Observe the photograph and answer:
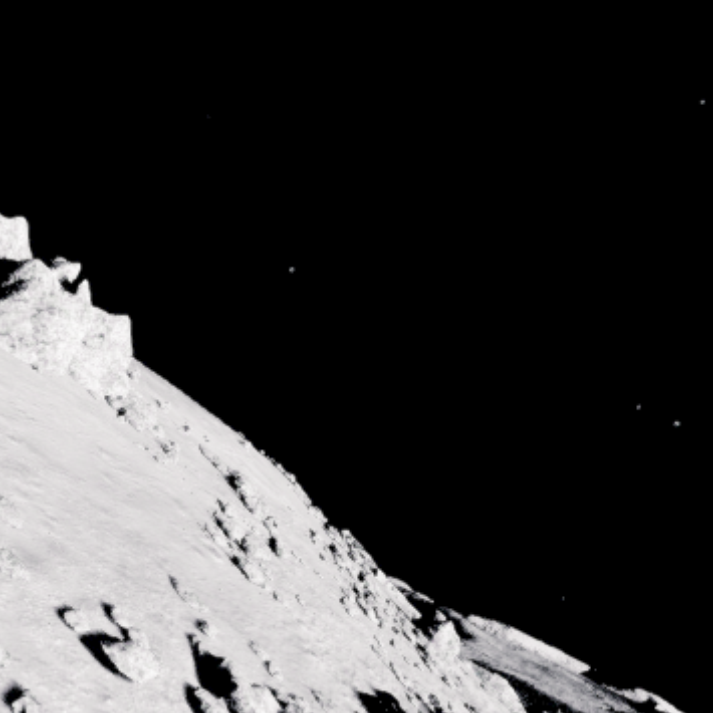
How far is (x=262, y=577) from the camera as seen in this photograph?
19271mm

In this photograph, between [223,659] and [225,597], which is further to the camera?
[225,597]

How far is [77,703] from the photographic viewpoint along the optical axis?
8787 mm

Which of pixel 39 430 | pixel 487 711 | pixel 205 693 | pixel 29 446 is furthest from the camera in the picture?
pixel 487 711

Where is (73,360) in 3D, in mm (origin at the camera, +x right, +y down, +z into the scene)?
(-10176, 198, 22068)

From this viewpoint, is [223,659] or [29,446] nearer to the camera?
[223,659]

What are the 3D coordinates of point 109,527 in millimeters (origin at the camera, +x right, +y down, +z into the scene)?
(-5862, 4053, 14526)

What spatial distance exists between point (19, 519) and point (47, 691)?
3.93 metres

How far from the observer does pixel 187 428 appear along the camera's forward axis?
92.7ft

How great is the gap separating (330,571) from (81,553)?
19605 millimetres

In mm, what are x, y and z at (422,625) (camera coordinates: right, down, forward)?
(4308, 18542, 44041)

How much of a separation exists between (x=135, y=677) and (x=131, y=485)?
860 cm

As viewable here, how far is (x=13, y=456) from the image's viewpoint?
44.7 feet

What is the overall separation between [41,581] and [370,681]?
13.1m

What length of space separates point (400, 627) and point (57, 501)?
25.7 m

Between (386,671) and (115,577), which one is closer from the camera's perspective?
(115,577)

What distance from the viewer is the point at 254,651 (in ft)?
49.2

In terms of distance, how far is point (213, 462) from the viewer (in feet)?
91.8

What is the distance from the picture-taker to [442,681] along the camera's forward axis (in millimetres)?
32879

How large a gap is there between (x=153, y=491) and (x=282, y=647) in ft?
19.6

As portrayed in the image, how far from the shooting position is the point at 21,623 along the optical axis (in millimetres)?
9313

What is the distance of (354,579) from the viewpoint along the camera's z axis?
34.0 meters

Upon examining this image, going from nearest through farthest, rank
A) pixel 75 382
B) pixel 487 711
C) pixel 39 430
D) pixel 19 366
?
pixel 39 430 → pixel 19 366 → pixel 75 382 → pixel 487 711
